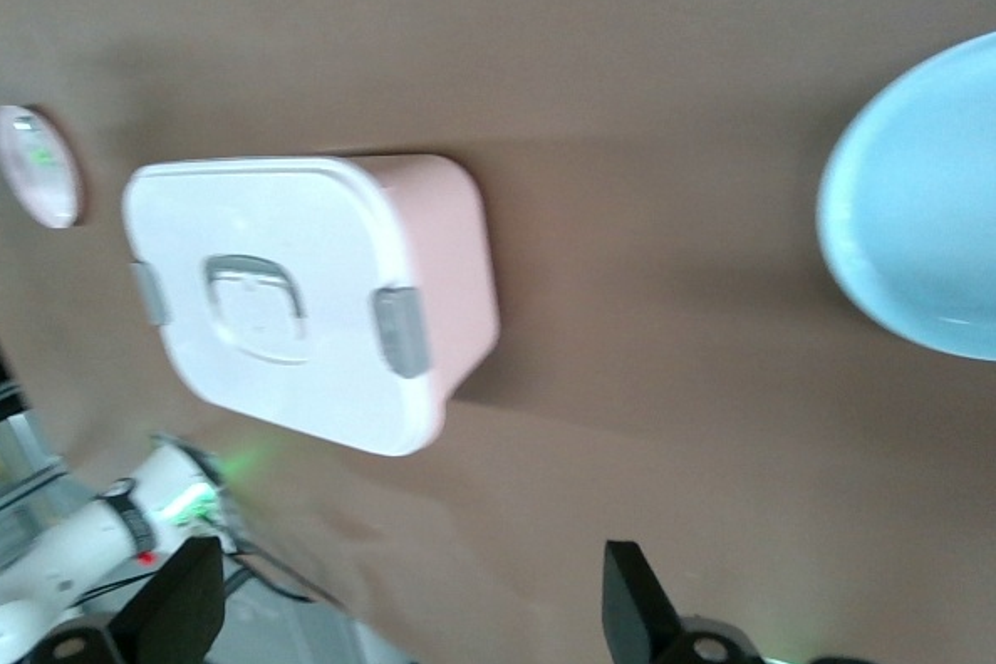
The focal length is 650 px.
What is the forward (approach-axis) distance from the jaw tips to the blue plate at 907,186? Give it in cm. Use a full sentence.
Moving straight along its axis, the tool tip reaches the level of the blue plate at 907,186 after 22.4 cm.
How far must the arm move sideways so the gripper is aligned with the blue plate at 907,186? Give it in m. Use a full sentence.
The TCP must translate sideways to align with the blue plate at 907,186, by 0.273 m right.
